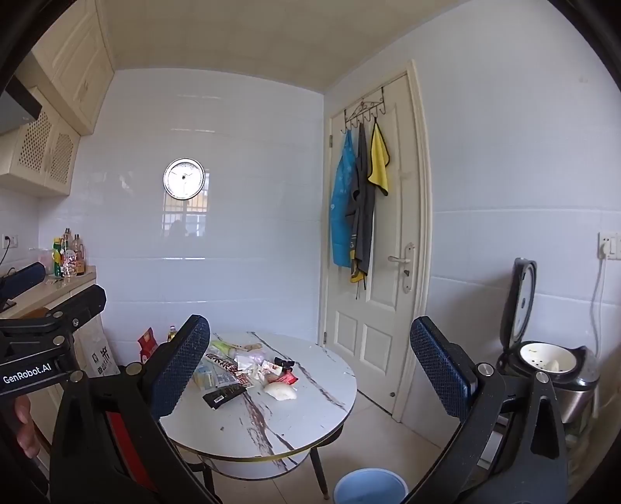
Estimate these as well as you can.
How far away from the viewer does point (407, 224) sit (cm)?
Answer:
106.6
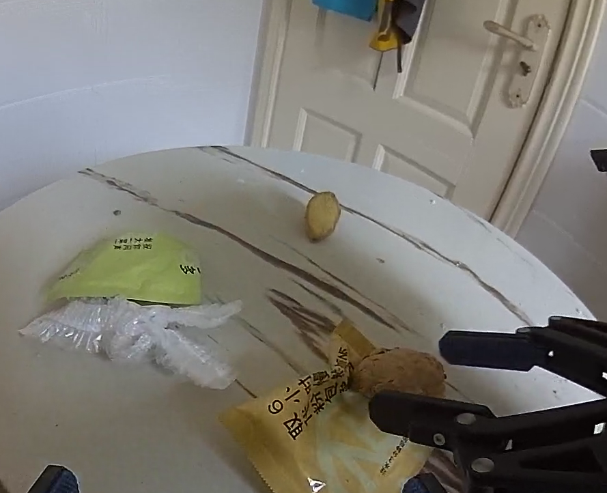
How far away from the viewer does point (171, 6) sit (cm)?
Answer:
107.4
